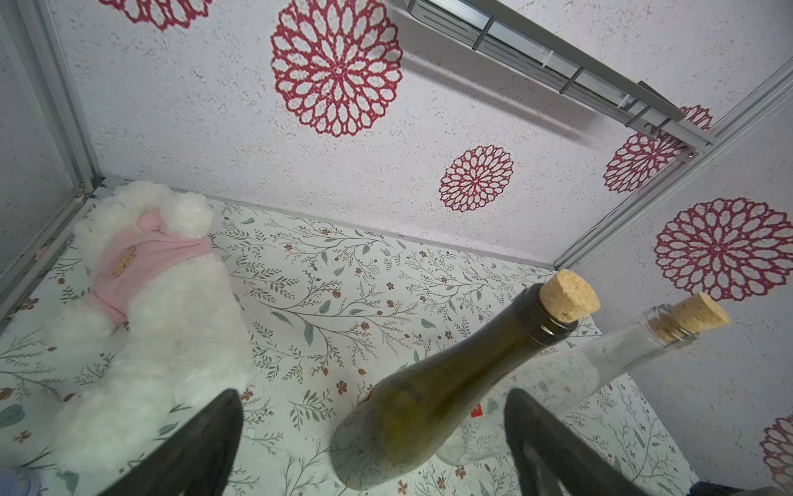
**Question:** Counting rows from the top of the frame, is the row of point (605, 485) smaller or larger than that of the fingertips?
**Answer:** The row number is larger for point (605, 485).

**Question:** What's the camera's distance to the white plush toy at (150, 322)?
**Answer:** 29.2 centimetres, roughly.

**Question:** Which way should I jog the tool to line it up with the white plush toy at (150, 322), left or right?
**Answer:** For the white plush toy at (150, 322), it's left.

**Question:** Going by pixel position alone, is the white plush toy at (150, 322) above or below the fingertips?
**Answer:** The white plush toy at (150, 322) appears above the fingertips in the shot.

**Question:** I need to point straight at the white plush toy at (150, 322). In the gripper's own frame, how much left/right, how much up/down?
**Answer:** Move the gripper 23.9 centimetres left and 11.2 centimetres down.

